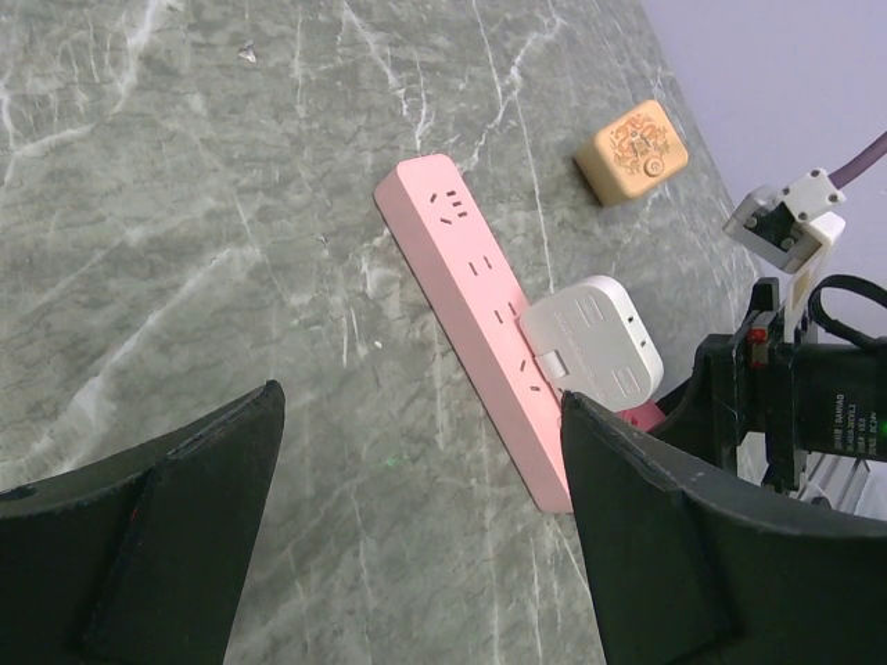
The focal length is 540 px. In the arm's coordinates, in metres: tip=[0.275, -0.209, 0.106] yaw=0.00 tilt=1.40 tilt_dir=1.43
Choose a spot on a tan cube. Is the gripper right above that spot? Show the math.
Tan cube: at (639, 151)
Spot straight below the gripper: (282, 463)
Gap right in the image: about 0.205 m
Gap up in the image: about 0.246 m
Image right, in the arm's axes = (cos(yaw), sin(yaw)) = (cos(0.00), sin(0.00)) = (1.000, 0.000)
Image up, in the arm's axes = (-sin(yaw), cos(yaw)) = (0.000, 1.000)
Move = gap right * image right + gap up * image up = 0.205 * (1.000, 0.000) + 0.246 * (0.000, 1.000) = (0.205, 0.246) m
New position = tip + move = (0.275, -0.209) + (0.205, 0.246) = (0.480, 0.037) m
Distance to move = sqrt(0.205^2 + 0.246^2) = 0.320 m
Lined up (within 0.02 m)? 0.320 >= 0.02, so no
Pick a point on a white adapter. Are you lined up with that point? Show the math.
White adapter: at (586, 335)
Spot straight below the gripper: (282, 463)
Gap right in the image: about 0.114 m
Gap up in the image: about 0.066 m
Image right, in the arm's axes = (cos(yaw), sin(yaw)) = (cos(0.00), sin(0.00)) = (1.000, 0.000)
Image up, in the arm's axes = (-sin(yaw), cos(yaw)) = (0.000, 1.000)
Move = gap right * image right + gap up * image up = 0.114 * (1.000, 0.000) + 0.066 * (0.000, 1.000) = (0.114, 0.066) m
New position = tip + move = (0.275, -0.209) + (0.114, 0.066) = (0.389, -0.143) m
Distance to move = sqrt(0.114^2 + 0.066^2) = 0.132 m
Lined up (within 0.02 m)? 0.132 >= 0.02, so no
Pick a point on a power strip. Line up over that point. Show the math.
Power strip: at (426, 204)
Spot straight below the gripper: (282, 463)
Gap right in the image: about 0.042 m
Gap up in the image: about 0.132 m
Image right, in the arm's axes = (cos(yaw), sin(yaw)) = (cos(0.00), sin(0.00)) = (1.000, 0.000)
Image up, in the arm's axes = (-sin(yaw), cos(yaw)) = (0.000, 1.000)
Move = gap right * image right + gap up * image up = 0.042 * (1.000, 0.000) + 0.132 * (0.000, 1.000) = (0.042, 0.132) m
New position = tip + move = (0.275, -0.209) + (0.042, 0.132) = (0.317, -0.077) m
Distance to move = sqrt(0.042^2 + 0.132^2) = 0.139 m
Lined up already (within 0.02 m)? 0.139 >= 0.02, so no
